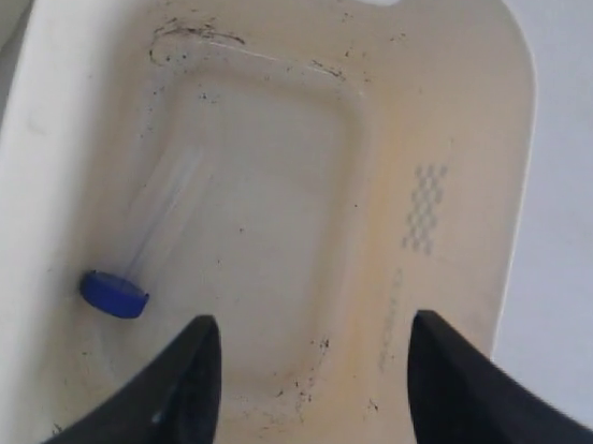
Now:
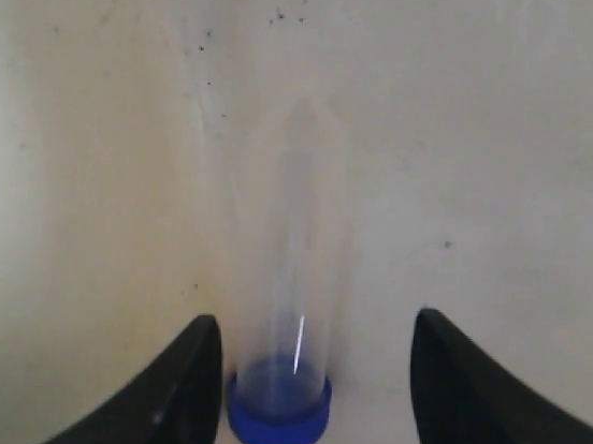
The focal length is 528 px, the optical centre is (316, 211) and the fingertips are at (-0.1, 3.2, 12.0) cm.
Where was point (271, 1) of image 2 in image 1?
[202, 88]
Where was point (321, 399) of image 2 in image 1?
[145, 297]
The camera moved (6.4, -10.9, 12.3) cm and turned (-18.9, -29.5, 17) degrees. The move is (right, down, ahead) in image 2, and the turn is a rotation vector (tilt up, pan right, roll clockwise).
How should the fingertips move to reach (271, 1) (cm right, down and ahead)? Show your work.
Same point in image 1: (202, 88)
Lens distortion: small
With the camera's turn undone = (202, 88) rotated by (18.9, 29.5, -17) degrees = (416, -118)
Parallax in x = 416 − 271 = 145 px
Pixels from centre = 416 − 316 = 100 px
Depth = (focal length × move right − pixels from centre × move ahead) / parallax = (528 × 6.4 − 100 × 12.3) / 145 = (3379.2 − 1230) / 145 = 2149.2 / 145 = 14.8 cm
Right of the camera = (x − centre x) × depth / focal length = (271 − 316) × 14.8 / 528 = -1.3 cm
Down from the camera = (y − centre y) × depth / focal length = (1 − 211) × 14.8 / 528 = -5.9 cm
From the fingertips = (right, down, depth) − fingertips = (-1.3, -5.9, 14.8) − (-0.1, 3.2, 12.0) = (-1.2, -9.1, 2.8) cm
Between the fingers? no
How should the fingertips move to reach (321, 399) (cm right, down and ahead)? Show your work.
Same point in image 1: (145, 297)
Lens distortion: small
With the camera's turn undone = (145, 297) rotated by (18.9, 29.5, -17) degrees = (428, 124)
Parallax in y = 124 − 399 = -275 px
Pixels from centre = 124 − 211 = -87 px
Depth = (focal length × move down − pixels from centre × move ahead) / parallax = (528 × (-10.9) − (-87) × 12.3) / (-275) = (-5755.2 − (-1070.1)) / (-275) = -4685.1 / (-275) = 17.0 cm
Right of the camera = (x − centre x) × depth / focal length = (321 − 316) × 17.0 / 528 = 0.2 cm
Down from the camera = (y − centre y) × depth / focal length = (399 − 211) × 17.0 / 528 = 6.1 cm
From the fingertips = (right, down, depth) − fingertips = (0.2, 6.1, 17.0) − (-0.1, 3.2, 12.0) = (0.3, 2.9, 5.0) cm
Between the fingers? no
